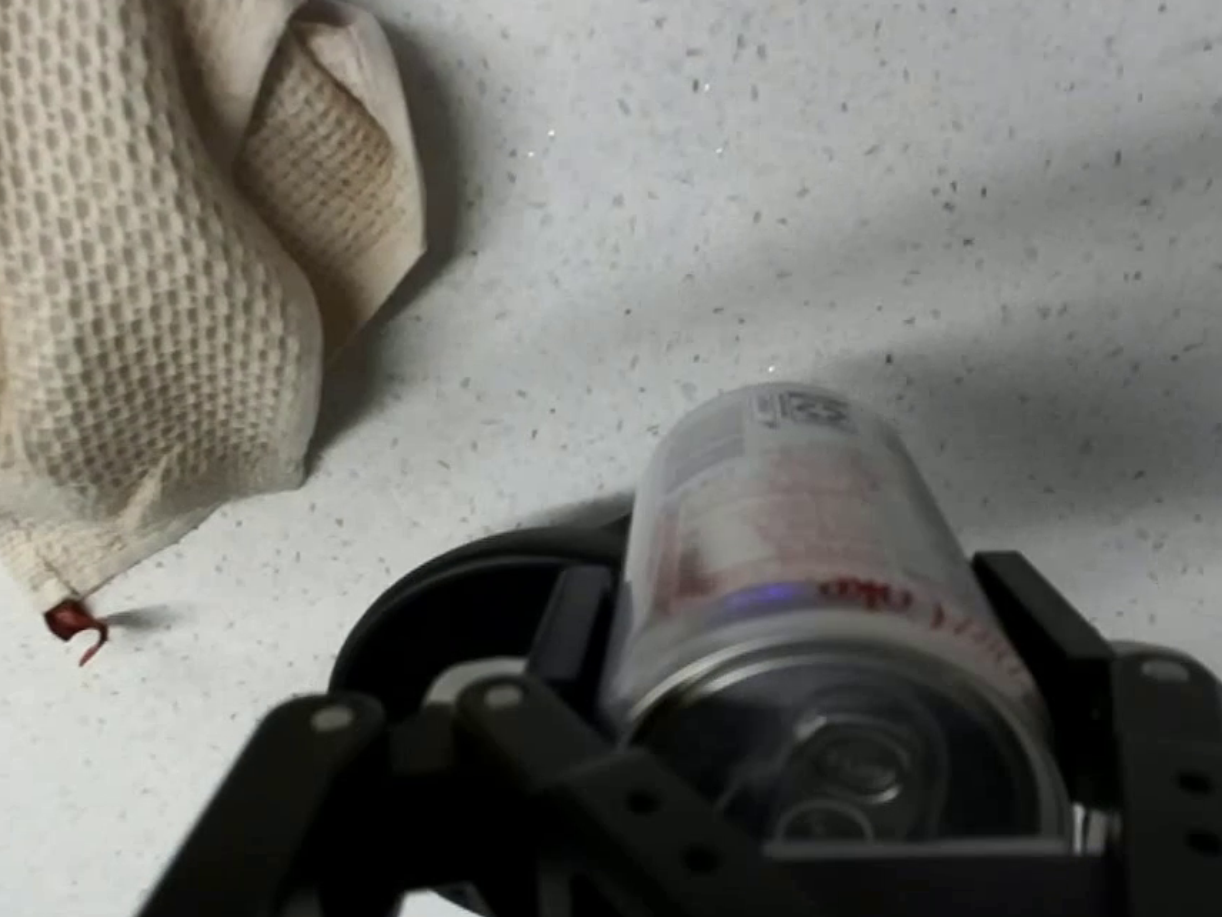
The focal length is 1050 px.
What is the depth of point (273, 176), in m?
0.237
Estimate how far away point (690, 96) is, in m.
0.252
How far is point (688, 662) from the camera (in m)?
0.125
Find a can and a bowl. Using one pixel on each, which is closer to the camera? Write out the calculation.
Can: at (788, 514), depth ≈ 14.5 cm
Bowl: at (438, 613), depth ≈ 24.2 cm
Comparison: 14.5 < 24.2
Closer to the camera: can
